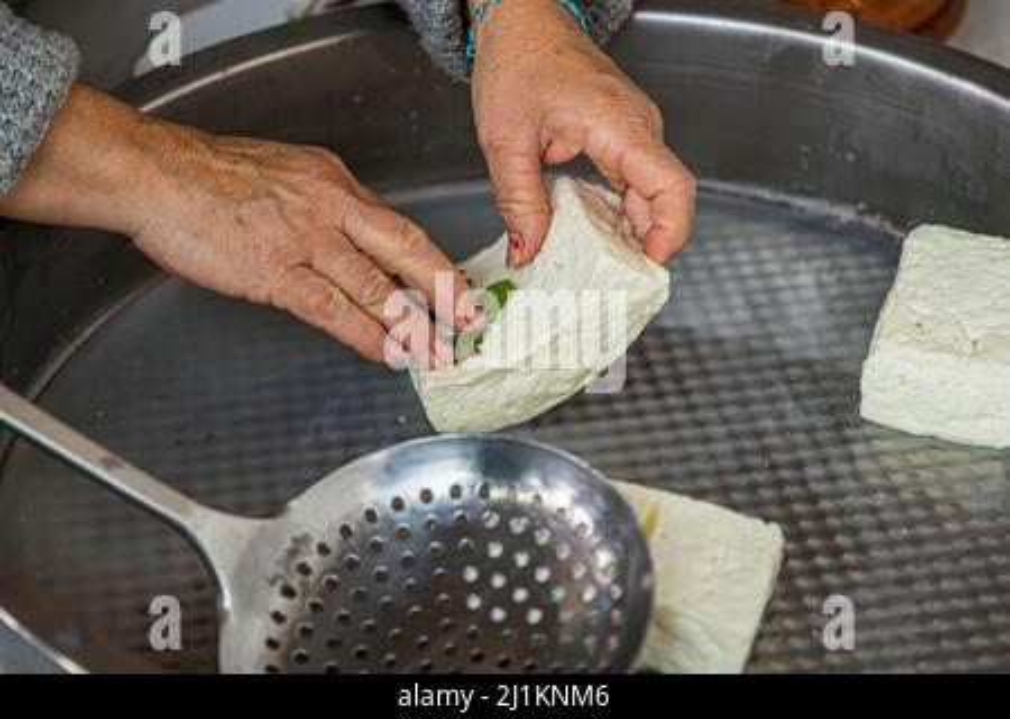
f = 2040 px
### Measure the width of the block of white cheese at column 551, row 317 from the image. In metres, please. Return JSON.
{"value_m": 0.083}

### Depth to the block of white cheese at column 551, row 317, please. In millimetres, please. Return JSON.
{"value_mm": 977}

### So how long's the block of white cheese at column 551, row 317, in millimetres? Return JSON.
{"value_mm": 130}

